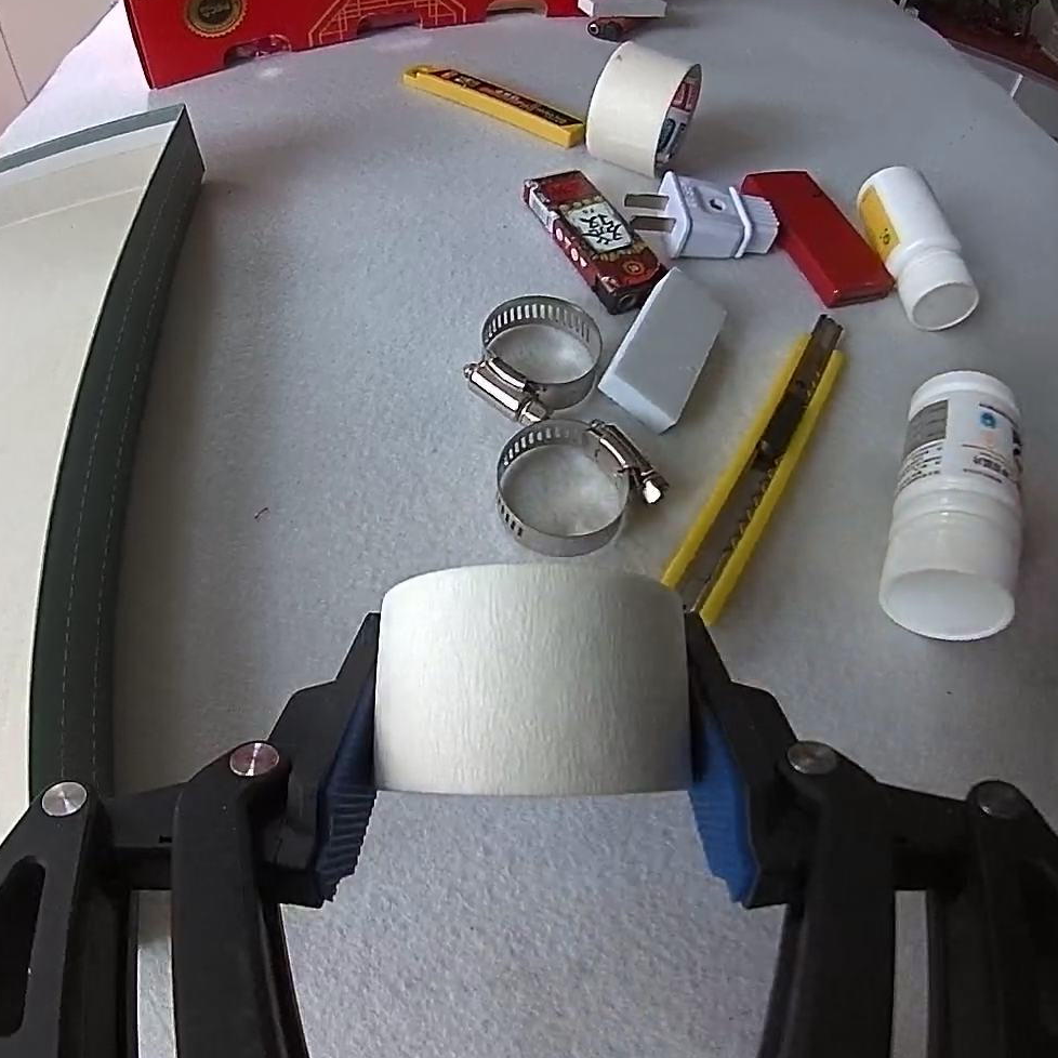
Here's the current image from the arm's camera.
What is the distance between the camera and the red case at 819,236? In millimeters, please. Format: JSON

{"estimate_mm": 226}

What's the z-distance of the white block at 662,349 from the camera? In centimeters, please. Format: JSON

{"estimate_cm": 19}

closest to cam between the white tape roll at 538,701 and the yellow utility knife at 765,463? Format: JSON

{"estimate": "white tape roll"}

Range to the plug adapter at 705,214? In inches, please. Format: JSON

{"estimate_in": 8}

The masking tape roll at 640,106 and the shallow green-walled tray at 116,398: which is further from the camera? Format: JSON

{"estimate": "masking tape roll"}

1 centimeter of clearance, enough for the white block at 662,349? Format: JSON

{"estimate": false}

